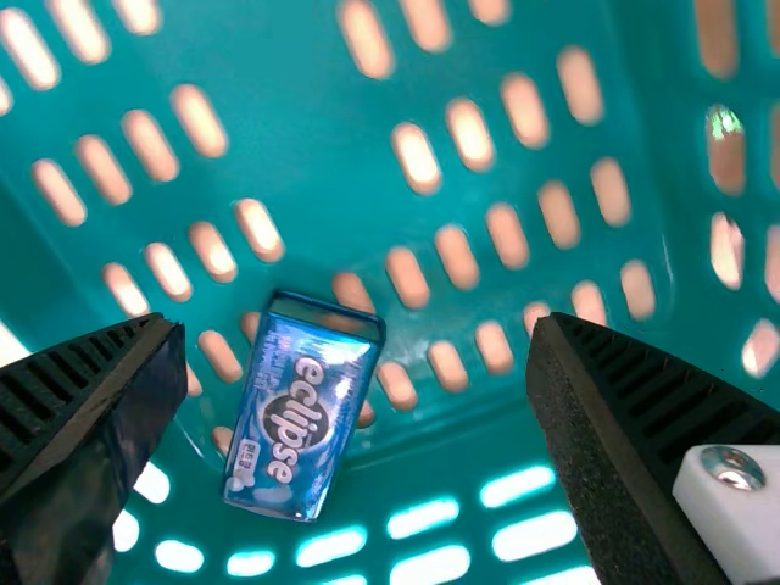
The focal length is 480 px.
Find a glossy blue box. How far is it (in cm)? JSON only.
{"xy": [315, 352], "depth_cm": 15.5}
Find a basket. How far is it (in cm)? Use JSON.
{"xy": [458, 170], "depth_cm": 15.1}
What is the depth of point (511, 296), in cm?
16.7
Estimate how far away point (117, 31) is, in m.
0.135
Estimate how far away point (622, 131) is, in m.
0.148
